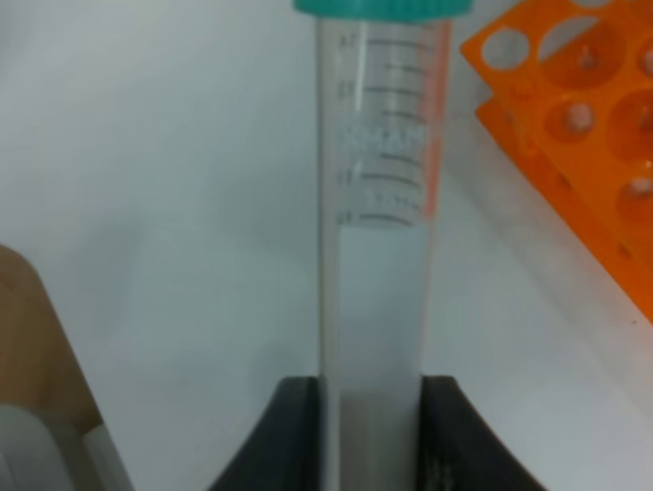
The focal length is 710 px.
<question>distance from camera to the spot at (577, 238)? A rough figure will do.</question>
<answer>0.29 metres</answer>
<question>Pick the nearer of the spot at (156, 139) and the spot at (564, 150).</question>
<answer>the spot at (564, 150)</answer>
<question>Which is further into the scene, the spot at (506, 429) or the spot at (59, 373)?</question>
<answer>the spot at (59, 373)</answer>
